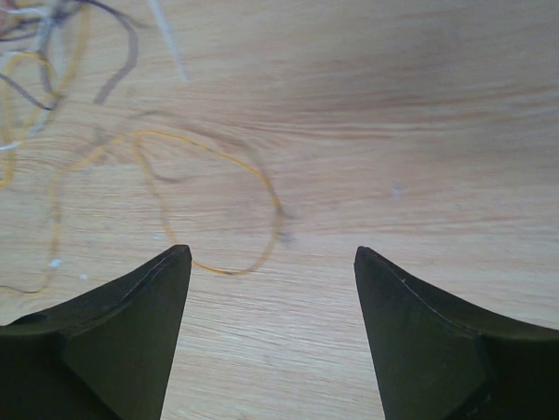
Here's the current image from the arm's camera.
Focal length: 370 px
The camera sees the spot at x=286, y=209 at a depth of 0.228 m.
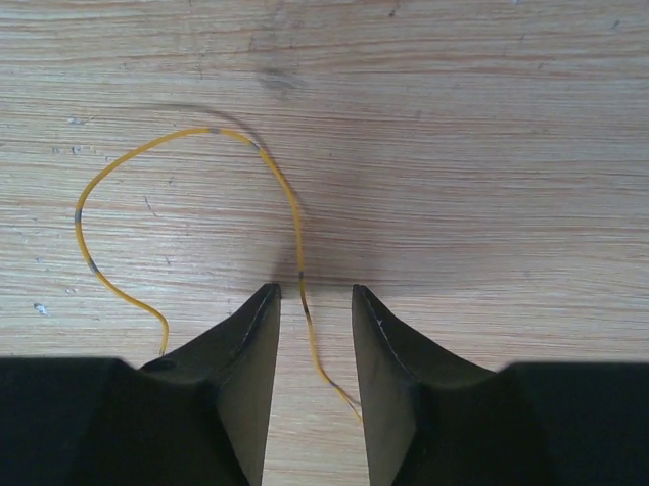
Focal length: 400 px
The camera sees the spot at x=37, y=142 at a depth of 0.126 m.
